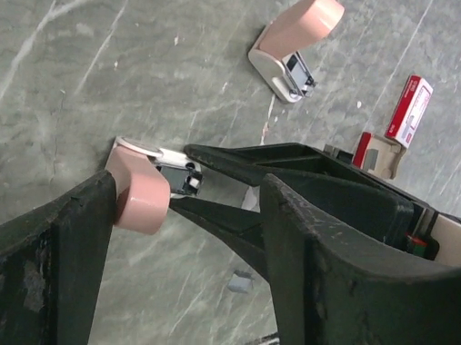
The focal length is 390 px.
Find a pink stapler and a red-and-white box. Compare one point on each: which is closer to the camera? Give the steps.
Pink stapler: pixel (304, 24), depth ≈ 18.8 cm
Red-and-white box: pixel (416, 94), depth ≈ 39.5 cm
Compare the depths: 18.8 < 39.5
Closer: pink stapler
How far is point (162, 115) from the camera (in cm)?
22.4
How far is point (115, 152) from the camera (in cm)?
19.7
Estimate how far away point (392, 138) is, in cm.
39.6
